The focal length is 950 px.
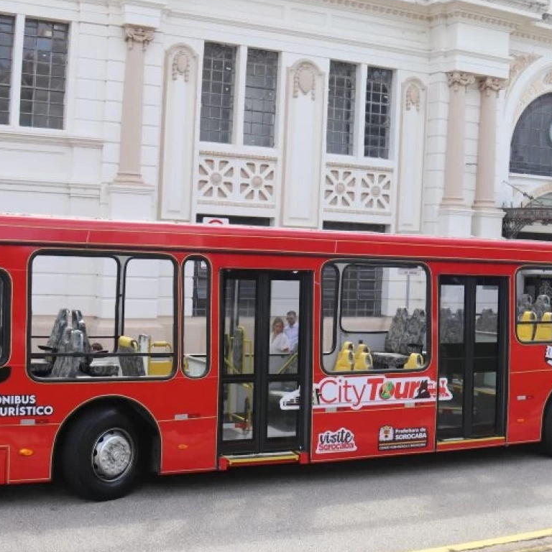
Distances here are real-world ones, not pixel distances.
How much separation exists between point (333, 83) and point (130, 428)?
1317cm

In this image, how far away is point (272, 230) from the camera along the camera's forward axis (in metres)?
9.82

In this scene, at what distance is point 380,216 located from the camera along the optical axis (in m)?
21.3

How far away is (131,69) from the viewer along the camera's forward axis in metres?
18.2

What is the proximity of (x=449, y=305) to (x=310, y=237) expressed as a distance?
1981mm

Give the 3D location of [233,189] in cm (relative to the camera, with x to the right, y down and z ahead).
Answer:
(-86, -178, 1954)

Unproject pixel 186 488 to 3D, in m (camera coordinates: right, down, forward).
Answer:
(-0.91, 2.15, 9.71)

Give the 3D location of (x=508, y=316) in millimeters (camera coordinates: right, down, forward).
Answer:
(2793, 488, 11334)

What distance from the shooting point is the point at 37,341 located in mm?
8840

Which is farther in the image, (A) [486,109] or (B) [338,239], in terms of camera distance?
(A) [486,109]

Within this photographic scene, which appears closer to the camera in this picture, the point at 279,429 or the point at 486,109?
the point at 279,429

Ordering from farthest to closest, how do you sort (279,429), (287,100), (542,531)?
(287,100) > (279,429) > (542,531)

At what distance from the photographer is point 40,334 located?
8.90 metres

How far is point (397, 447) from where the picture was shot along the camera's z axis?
1053 cm

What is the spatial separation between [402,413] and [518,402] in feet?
5.87

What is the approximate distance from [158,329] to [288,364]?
1457 mm

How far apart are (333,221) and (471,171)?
3.59 metres

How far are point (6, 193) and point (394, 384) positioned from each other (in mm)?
9728

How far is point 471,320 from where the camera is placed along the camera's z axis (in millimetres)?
11053

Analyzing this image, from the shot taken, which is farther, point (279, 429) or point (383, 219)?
point (383, 219)

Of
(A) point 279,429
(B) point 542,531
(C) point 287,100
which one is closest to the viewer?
(B) point 542,531

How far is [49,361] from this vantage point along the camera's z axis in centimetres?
889

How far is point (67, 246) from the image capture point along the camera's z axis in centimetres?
897
